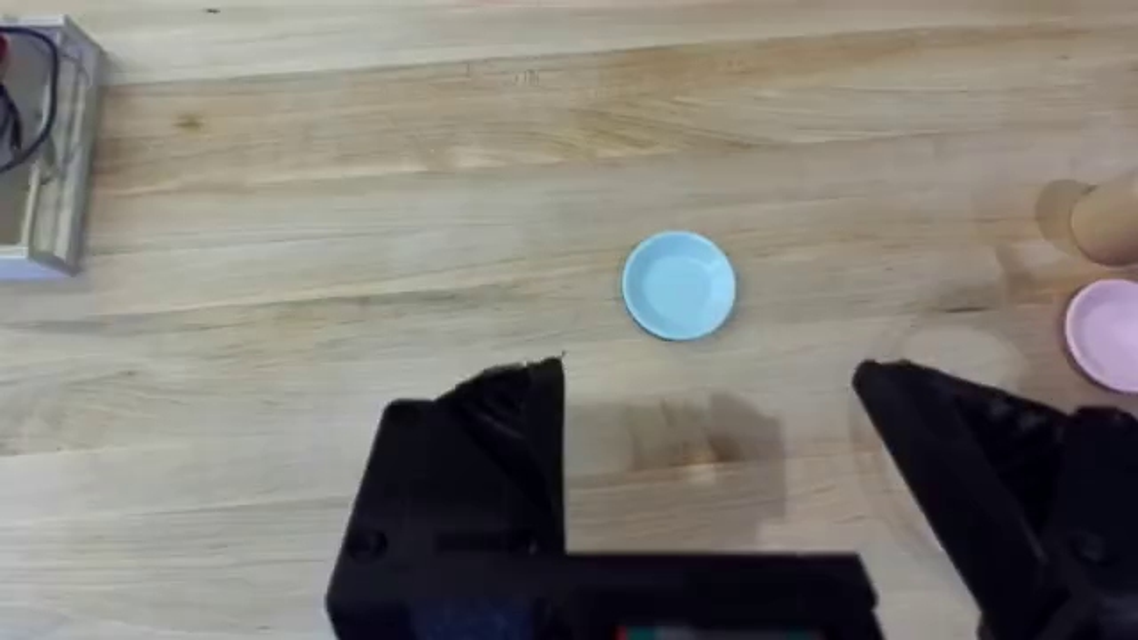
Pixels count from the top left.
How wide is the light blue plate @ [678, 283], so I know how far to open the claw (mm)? around 81 mm
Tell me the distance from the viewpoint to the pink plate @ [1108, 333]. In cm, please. around 45.5 cm
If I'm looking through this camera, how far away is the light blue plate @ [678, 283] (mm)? around 464 mm
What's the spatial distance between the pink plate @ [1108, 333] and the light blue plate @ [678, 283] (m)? around 0.303 m
